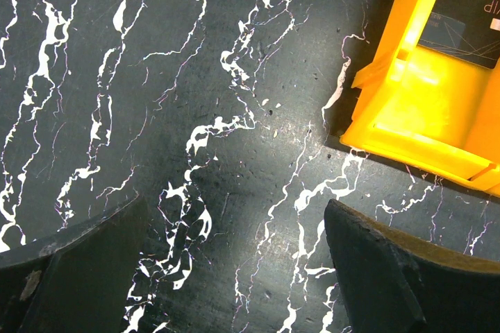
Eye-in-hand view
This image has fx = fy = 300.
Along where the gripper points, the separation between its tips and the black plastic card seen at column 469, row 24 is 171 mm.
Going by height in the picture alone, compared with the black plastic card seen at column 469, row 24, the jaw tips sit lower.
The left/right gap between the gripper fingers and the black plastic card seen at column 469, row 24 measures 196 mm to the right.
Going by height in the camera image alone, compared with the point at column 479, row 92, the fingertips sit lower.
